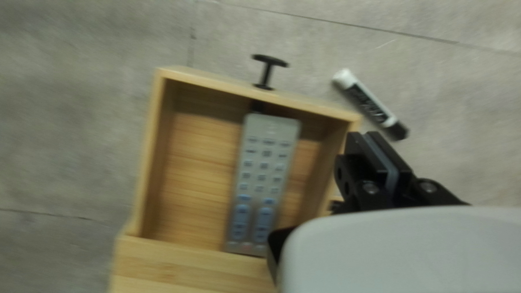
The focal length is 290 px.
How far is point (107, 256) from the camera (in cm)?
44.0
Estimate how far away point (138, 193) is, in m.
0.23
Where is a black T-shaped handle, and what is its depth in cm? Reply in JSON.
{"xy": [266, 70], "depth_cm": 23.2}
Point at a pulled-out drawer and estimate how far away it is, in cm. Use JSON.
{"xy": [145, 157], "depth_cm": 22.3}
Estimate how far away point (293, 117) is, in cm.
27.0
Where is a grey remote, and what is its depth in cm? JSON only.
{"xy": [266, 173], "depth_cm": 26.9}
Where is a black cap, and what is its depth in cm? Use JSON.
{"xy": [398, 131], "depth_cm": 36.2}
